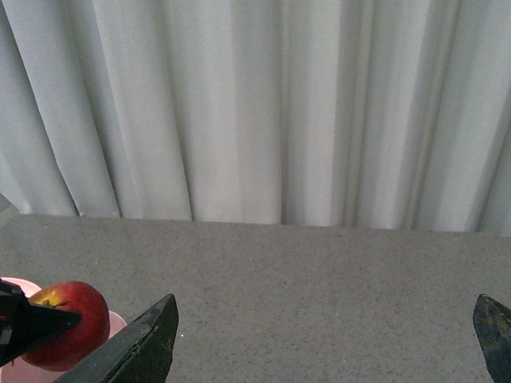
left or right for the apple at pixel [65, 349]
Left.

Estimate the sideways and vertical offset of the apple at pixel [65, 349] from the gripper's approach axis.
Left by 195 millimeters / down by 173 millimeters.

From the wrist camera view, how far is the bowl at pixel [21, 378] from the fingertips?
425 millimeters.

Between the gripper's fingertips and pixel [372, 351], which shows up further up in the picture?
The gripper's fingertips.

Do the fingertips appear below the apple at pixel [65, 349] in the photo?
No.

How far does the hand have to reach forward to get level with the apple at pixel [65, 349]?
129 millimeters.

